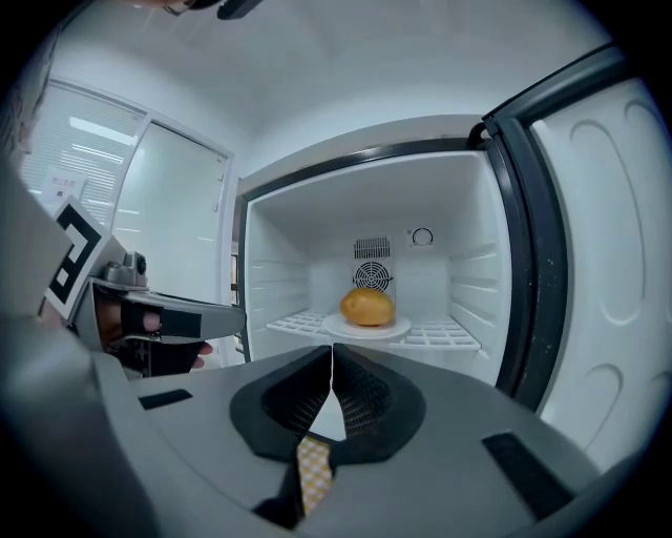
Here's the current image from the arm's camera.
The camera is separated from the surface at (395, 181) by 8.0 inches.
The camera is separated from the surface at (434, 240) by 12.6 inches.
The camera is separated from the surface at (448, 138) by 5.3 inches.
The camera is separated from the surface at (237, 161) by 54.5 inches.
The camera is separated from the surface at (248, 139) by 56.8 inches.
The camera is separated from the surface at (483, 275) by 6.1 inches.
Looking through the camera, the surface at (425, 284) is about 12.8 inches away.
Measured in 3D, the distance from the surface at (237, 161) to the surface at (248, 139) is 14.5 inches.
